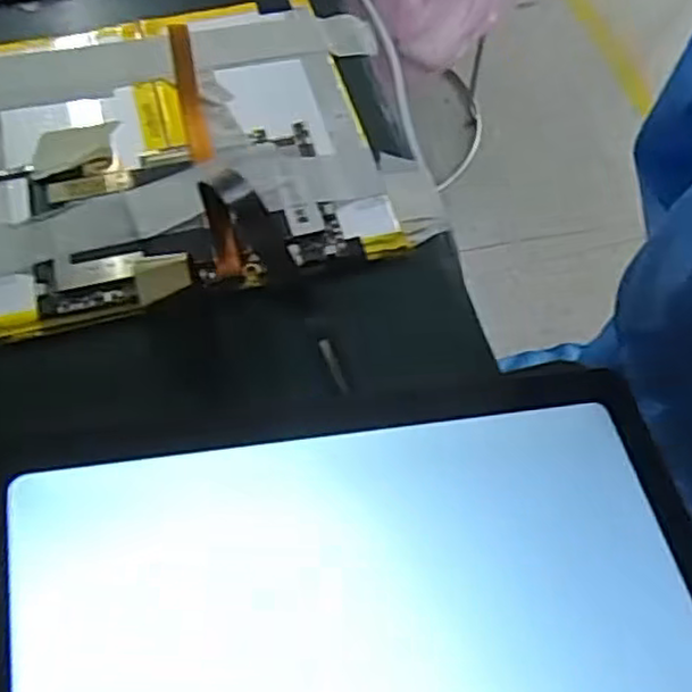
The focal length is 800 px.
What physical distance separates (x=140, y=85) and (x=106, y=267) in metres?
0.079

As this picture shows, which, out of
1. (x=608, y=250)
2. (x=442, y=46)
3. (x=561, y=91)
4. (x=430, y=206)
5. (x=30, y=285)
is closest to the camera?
(x=30, y=285)

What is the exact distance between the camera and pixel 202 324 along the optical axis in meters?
0.234

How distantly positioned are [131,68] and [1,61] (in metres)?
0.046

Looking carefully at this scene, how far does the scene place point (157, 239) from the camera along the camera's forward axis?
0.242 m

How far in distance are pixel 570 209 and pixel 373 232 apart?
3.312 feet

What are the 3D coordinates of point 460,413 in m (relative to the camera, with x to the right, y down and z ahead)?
(0.027, 0.015, 0.189)

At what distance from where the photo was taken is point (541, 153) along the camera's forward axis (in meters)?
1.241

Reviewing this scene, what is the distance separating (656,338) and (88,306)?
0.175 meters

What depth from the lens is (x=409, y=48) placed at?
820 mm

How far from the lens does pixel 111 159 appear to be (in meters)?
0.258

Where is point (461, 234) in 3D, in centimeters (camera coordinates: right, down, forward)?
(17.0, -16.4, 116.7)

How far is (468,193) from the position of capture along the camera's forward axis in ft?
3.977

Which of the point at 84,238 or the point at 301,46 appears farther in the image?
the point at 301,46

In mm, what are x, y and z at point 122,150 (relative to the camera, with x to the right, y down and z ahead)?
(-74, -65, 261)

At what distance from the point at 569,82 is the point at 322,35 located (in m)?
1.127

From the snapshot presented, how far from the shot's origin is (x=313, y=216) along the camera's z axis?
0.249 metres

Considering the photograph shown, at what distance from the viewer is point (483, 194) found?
1.208 meters

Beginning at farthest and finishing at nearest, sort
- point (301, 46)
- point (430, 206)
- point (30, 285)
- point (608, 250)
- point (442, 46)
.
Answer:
point (608, 250)
point (442, 46)
point (301, 46)
point (430, 206)
point (30, 285)

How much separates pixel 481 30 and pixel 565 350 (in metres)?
0.670

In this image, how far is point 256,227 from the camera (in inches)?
9.61

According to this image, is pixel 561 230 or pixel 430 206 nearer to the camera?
pixel 430 206

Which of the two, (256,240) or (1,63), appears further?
(1,63)
